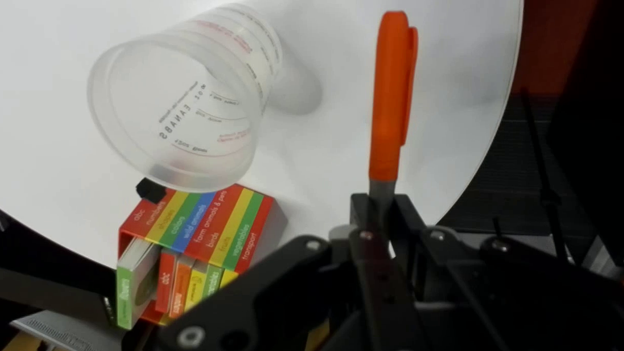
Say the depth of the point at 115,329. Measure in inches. 63.7 in
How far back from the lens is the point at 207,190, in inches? 8.9 in
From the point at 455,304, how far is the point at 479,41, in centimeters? 21.8 cm
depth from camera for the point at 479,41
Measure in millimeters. 259 mm
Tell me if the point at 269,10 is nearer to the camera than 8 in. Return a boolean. False
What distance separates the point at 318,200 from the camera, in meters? 0.377 m
